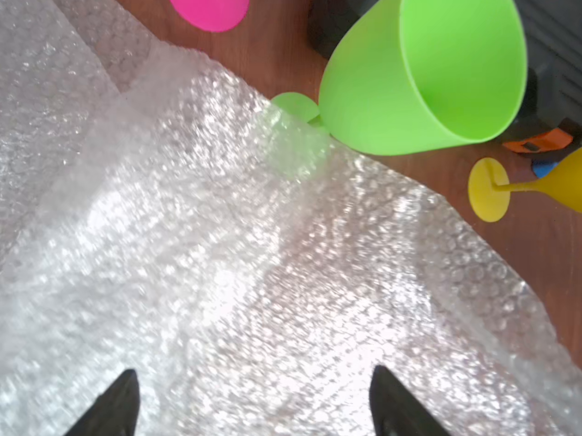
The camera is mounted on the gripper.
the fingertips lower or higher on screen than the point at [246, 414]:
higher
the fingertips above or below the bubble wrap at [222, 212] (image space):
below
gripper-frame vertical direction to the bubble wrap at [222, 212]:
down
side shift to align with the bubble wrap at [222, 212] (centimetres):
2.8 to the left
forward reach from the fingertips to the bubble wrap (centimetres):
14.9
